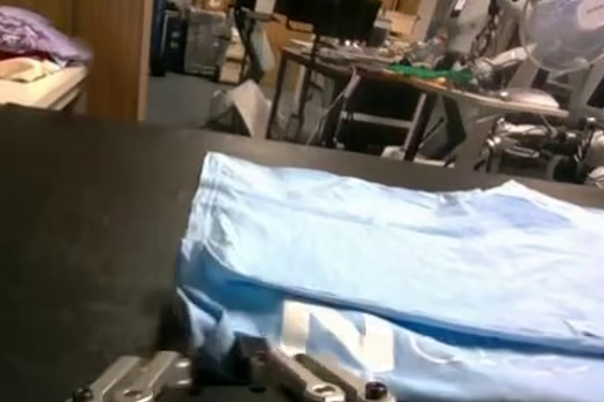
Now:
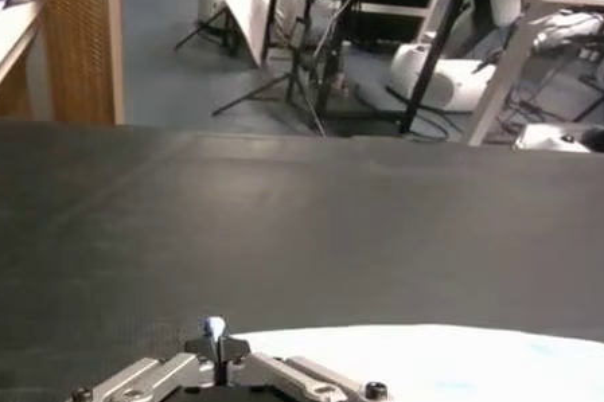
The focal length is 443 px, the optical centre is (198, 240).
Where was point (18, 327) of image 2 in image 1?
[86, 182]
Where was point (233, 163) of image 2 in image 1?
[219, 145]
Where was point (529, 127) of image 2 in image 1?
hidden
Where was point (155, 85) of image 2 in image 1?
hidden
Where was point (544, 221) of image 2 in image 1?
[420, 189]
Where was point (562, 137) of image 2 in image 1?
hidden
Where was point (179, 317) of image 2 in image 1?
[177, 190]
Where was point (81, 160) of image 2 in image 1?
[121, 133]
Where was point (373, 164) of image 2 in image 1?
[313, 156]
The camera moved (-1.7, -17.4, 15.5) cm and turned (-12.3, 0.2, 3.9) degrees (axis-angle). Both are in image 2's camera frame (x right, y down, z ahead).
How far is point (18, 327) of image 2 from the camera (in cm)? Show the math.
Match in image 1: (86, 182)
Lens distortion: small
With the camera's turn undone = (86, 182) rotated by (12.3, -0.2, -3.9) degrees = (71, 89)
Parallax in y = 89 − 327 = -238 px
Pixels from centre = 89 − 240 = -151 px
Depth = (focal length × move down − pixels from centre × move ahead) / parallax = (443 × (-17.4) − (-151) × 15.5) / (-238) = (-7708.2 − (-2340.5)) / (-238) = -5367.7 / (-238) = 22.6 cm
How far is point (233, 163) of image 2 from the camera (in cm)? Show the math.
Match in image 1: (219, 145)
Lens distortion: small
With the camera's turn undone = (219, 145) rotated by (12.3, -0.2, -3.9) degrees = (209, 38)
Parallax in y = 38 − 163 = -125 px
Pixels from centre = 38 − 240 = -202 px
Depth = (focal length × move down − pixels from centre × move ahead) / parallax = (443 × (-17.4) − (-202) × 15.5) / (-125) = (-7708.2 − (-3131)) / (-125) = -4577.2 / (-125) = 36.6 cm
